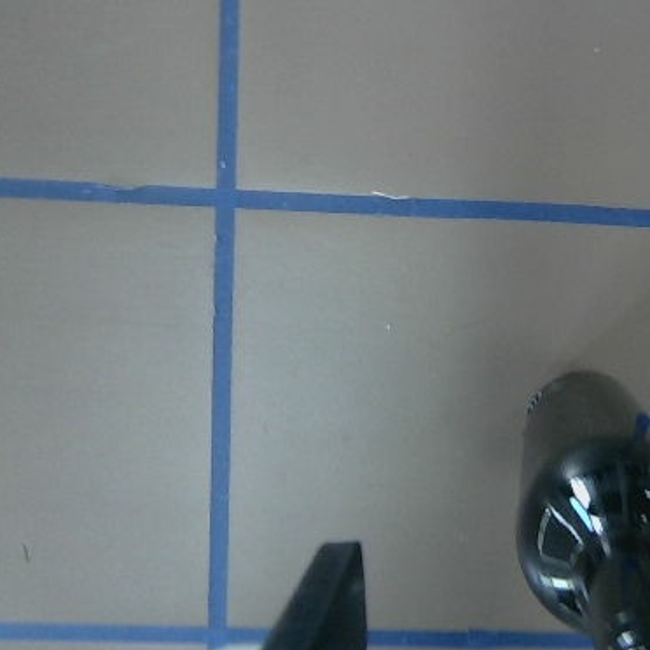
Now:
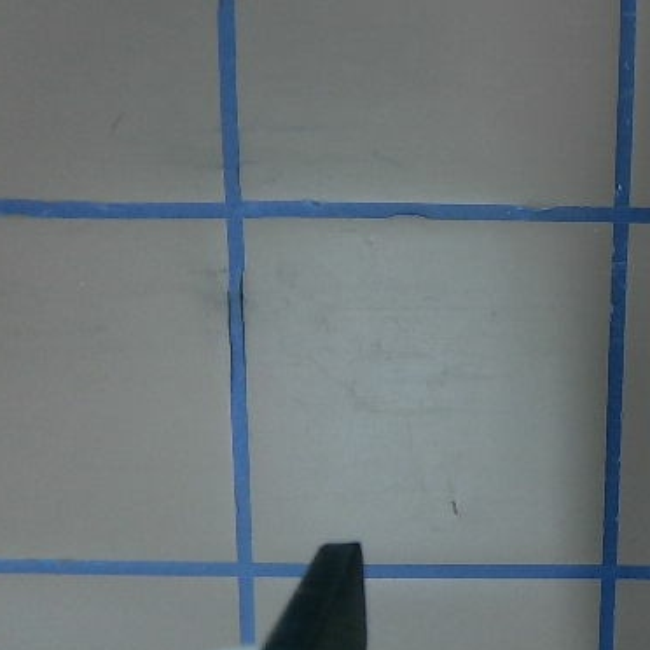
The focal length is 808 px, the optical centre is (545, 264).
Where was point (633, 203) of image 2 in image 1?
[240, 184]
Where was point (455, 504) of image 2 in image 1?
[21, 547]
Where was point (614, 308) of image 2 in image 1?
[217, 310]
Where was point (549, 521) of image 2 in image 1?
[139, 571]
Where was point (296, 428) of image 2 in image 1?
out of view
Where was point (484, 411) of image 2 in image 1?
[57, 433]
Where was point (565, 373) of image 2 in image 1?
[157, 388]
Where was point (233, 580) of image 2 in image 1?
out of view
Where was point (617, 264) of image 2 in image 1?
[221, 258]
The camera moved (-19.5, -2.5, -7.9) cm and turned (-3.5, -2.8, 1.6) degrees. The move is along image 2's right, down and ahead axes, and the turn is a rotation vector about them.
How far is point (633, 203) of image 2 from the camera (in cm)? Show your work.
In image 1: (240, 184)
Lens distortion: small
With the camera's turn undone = (240, 184) rotated by (3.5, 2.8, -1.6) degrees = (279, 144)
Shift in x = 279 - 633 = -354 px
Pixels from centre = 279 - 545 = -266 px
Depth = (focal length * move right - pixels from centre * move ahead) / shift = (808 * (-19.5) - (-266) * (-7.9)) / (-354) = (-15756 - 2101.4) / (-354) = -17857.4 / (-354) = 50.4 cm
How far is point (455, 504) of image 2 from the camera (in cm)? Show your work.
In image 1: (21, 547)
Lens distortion: small
With the camera's turn undone = (21, 547) rotated by (3.5, 2.8, -1.6) degrees = (92, 499)
Shift in x = 92 - 455 = -363 px
Pixels from centre = 92 - 545 = -453 px
Depth = (focal length * move right - pixels from centre * move ahead) / shift = (808 * (-19.5) - (-453) * (-7.9)) / (-363) = (-15756 - 3578.7) / (-363) = -19334.7 / (-363) = 53.3 cm
